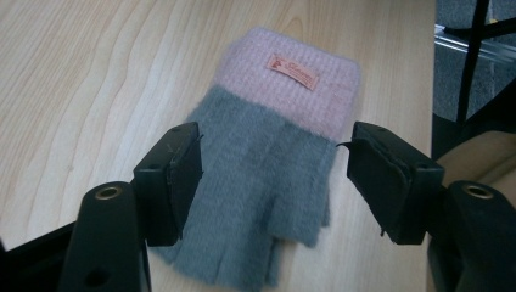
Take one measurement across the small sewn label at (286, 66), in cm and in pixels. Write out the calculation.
Real span ≈ 3.2 cm
Edges: (270, 58), (316, 82)
Span in pixels = √((316 - 270)² + (82 - 58)²) = 52 px
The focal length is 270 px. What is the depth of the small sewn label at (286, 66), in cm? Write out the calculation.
Depth = focal length · real span / span in pixels = 270 · 3.2 / 52 = 16.6 cm
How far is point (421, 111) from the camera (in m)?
0.20
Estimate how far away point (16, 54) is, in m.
0.19
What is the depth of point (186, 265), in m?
0.15
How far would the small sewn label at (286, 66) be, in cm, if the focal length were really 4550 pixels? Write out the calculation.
Depth = focal length · real span / span in pixels = 4550 · 3.2 / 52 = 280.0 cm
